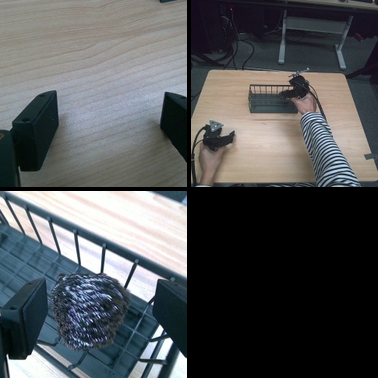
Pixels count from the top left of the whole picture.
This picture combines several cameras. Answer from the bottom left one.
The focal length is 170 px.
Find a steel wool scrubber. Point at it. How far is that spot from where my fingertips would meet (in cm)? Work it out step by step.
Where the fingertips would meet: at (100, 297), depth: about 11.2 cm
Steel wool scrubber: at (90, 309), depth: about 10.9 cm
Ahead = object depth - fingertip depth = 10.9 - 11.2 = -0.3 cm
Right of the fingertips: about -0.7 cm
Down from the fingertips: about 0.8 cm
Total distance = sqrt(ahead^2 + right^2 + down^2) = sqrt((-0.3)^2 + (-0.7)^2 + 0.8^2) = 1.1 cm
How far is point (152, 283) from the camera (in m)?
0.219
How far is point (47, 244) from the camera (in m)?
0.251
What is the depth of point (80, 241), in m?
0.252
